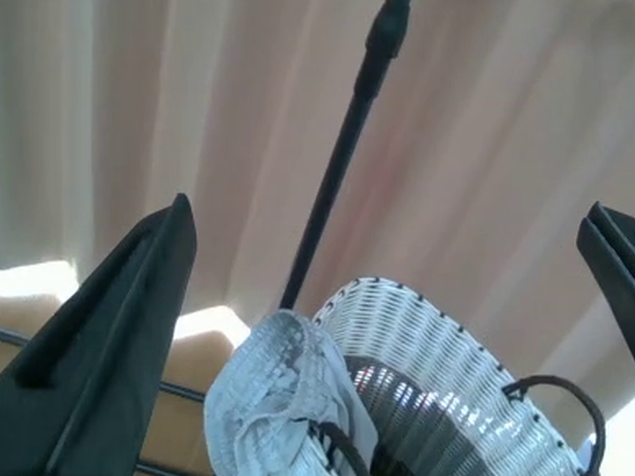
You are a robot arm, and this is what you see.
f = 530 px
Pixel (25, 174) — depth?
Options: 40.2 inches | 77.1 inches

40.2 inches

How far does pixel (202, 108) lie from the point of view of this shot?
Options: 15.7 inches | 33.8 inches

33.8 inches

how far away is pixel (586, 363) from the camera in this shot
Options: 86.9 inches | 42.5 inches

42.5 inches

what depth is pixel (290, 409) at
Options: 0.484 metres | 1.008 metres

0.484 metres

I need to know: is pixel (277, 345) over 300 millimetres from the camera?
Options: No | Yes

Yes

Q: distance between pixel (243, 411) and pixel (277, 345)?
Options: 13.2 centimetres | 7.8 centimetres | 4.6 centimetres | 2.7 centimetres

7.8 centimetres

